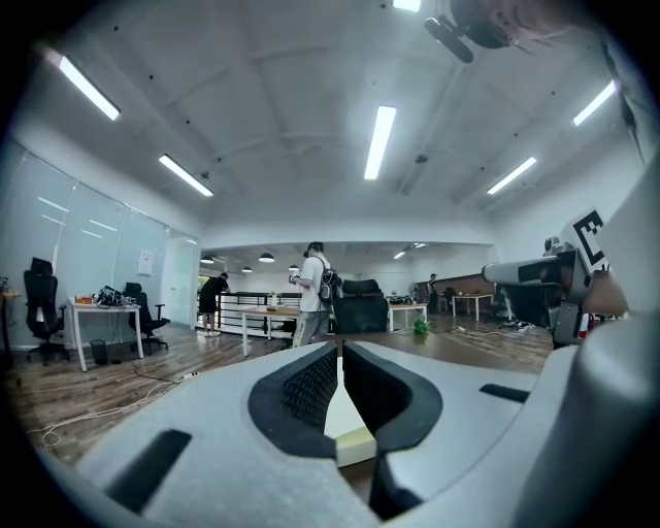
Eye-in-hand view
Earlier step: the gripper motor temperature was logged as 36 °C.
i need the depth for the backpack seen at (327,287)
Answer in cm. Roughly is fine. Say it as you would aloud.

One hundred sixty-six centimetres.

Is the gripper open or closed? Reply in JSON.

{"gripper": "closed"}

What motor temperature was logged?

36 °C

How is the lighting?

Bright, cool overhead strip lights

depth from camera for the point at (202,332)
Answer in cm. Roughly is fine. Say it as you would aloud.

Two hundred ninety-four centimetres.

Guess how far the point at (423,235) is from the lens. Answer in cm. Roughly is fine. Say it as you would aloud.

Three hundred thirty-three centimetres.

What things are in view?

Gripper jaws, a robot arm, office chairs, white tables, people, ceiling lights and a small green object are in view.

